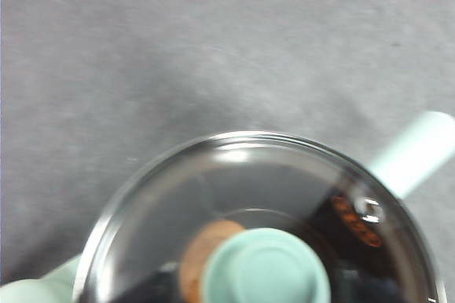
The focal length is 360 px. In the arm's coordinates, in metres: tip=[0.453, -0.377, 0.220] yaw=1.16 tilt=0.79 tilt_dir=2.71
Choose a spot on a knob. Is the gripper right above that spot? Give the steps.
Knob: pixel (266, 293)
Spot straight below the gripper: (260, 274)
Error right in the picture ≈ 0.002 m
Error up in the picture ≈ -0.007 m
Picture right, in the arm's axes = (cos(yaw), sin(yaw)) = (cos(1.16), sin(1.16)) = (0.399, 0.917)
Picture up, in the arm's axes = (-sin(yaw), cos(yaw)) = (-0.917, 0.399)
Move = error right * picture right + error up * picture up = 0.002 * (0.399, 0.917) + (-0.007) * (-0.917, 0.399) = (0.007, -0.001) m
New position = tip + move = (0.453, -0.377) + (0.007, -0.001) = (0.460, -0.378) m
Distance to move = sqrt(0.007^2 + (-0.001)^2) = 0.007 m
Lined up (within 0.02 m)? 0.007 < 0.02, so yes
